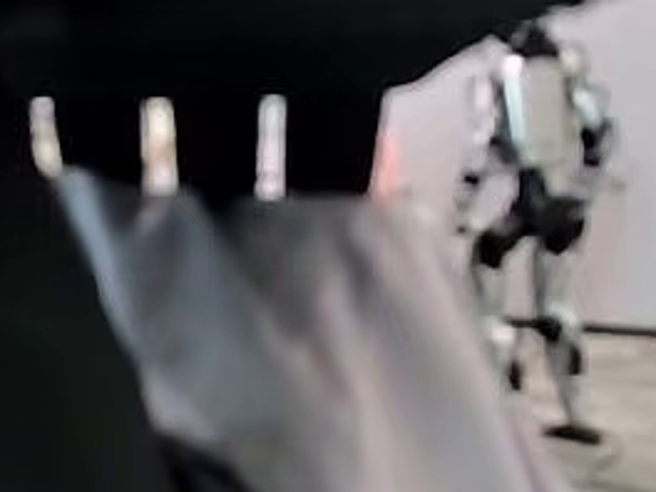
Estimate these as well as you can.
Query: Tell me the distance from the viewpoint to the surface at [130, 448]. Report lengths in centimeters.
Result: 6.9 centimeters
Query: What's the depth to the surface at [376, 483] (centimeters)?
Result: 8.5 centimeters
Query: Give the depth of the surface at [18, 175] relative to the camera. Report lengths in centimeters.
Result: 5.8 centimeters
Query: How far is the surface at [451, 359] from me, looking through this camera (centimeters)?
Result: 9.7 centimeters
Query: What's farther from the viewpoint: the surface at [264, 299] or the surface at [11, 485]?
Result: The surface at [264, 299]
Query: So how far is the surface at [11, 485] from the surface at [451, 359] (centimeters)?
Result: 5.6 centimeters
